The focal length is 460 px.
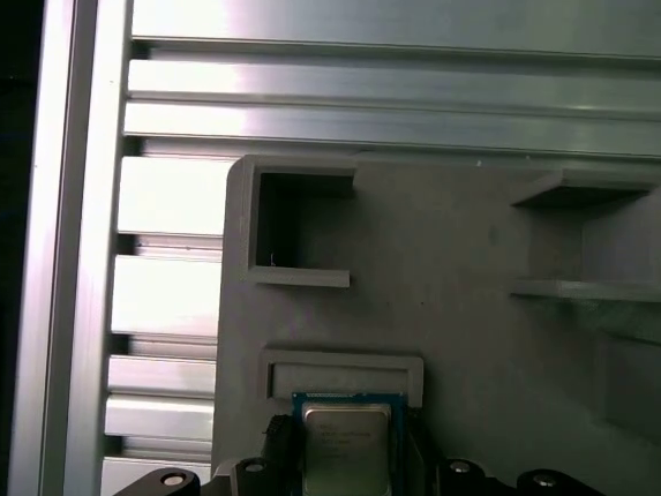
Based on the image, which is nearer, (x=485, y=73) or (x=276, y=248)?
(x=276, y=248)

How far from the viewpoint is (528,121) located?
0.603ft

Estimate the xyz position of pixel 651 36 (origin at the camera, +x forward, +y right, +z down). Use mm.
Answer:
(185, 129, -85)

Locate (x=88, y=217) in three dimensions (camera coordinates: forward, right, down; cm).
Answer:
(18.2, -9.8, -1.2)

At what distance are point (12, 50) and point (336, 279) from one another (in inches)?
50.63

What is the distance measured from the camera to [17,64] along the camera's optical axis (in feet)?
3.470

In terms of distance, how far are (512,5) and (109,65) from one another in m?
0.167

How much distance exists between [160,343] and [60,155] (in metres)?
0.087

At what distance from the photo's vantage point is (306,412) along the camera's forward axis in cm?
14.8

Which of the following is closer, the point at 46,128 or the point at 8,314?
the point at 46,128

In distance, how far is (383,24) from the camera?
186mm

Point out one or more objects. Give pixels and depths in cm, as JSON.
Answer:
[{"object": "small raised ledge", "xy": [345, 376], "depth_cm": 16.2}, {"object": "cpu", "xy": [345, 448], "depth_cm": 14.7}]

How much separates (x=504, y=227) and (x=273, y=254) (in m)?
0.087

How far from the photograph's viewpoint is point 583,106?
18.4cm

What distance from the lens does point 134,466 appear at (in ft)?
0.579

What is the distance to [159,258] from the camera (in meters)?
0.182

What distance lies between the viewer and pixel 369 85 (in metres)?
0.186
